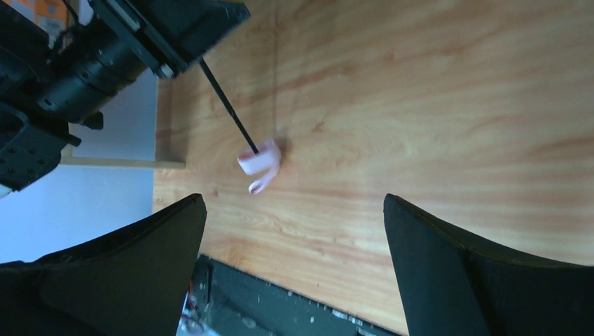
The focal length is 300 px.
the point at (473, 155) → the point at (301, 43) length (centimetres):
25.1
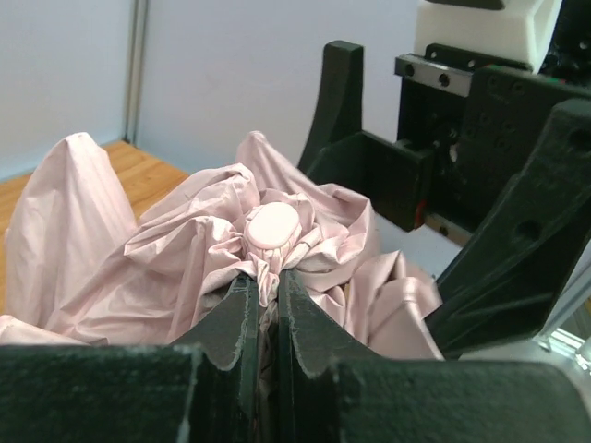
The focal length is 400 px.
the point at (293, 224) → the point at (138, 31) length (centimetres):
89.7
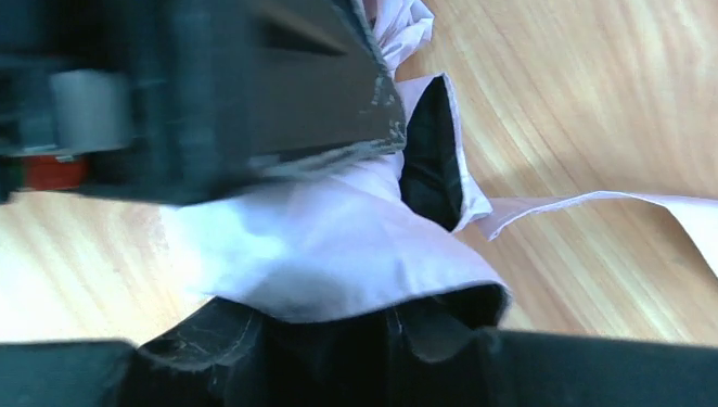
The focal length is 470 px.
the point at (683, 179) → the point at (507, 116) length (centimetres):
6.4
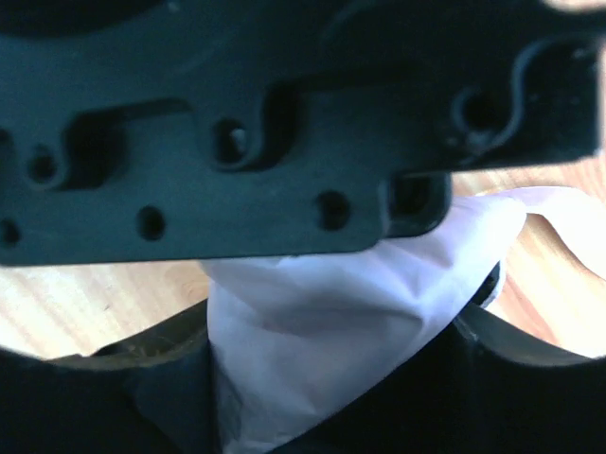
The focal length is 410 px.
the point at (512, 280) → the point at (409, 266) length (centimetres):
11.1
